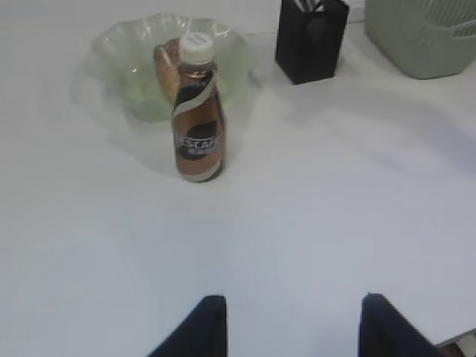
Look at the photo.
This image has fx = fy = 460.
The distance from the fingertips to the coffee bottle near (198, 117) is 37.5 centimeters.
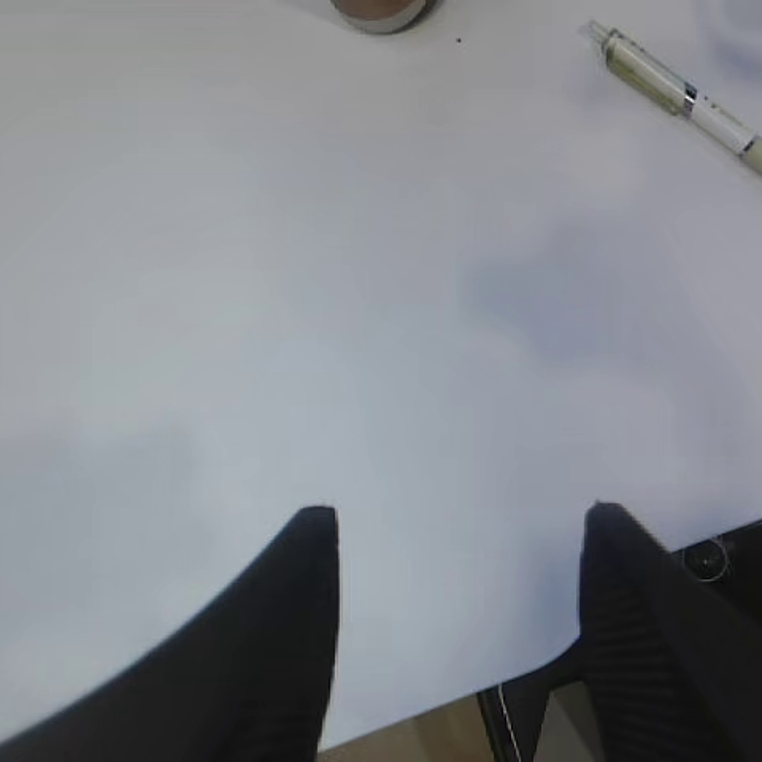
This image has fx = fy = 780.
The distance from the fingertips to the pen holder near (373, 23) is 30.5 centimeters.
